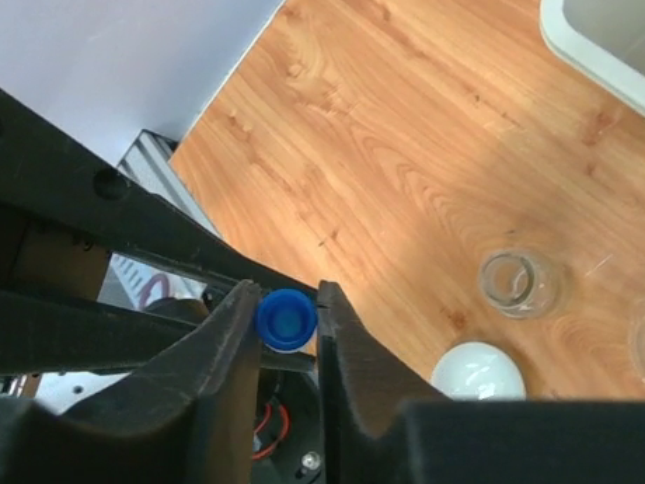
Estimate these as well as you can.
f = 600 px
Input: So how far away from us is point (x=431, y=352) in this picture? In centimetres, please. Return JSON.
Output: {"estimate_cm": 45.8}
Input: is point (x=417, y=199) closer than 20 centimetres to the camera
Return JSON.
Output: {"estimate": false}
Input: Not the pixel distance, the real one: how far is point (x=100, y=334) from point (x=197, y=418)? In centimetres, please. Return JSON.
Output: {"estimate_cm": 8.7}
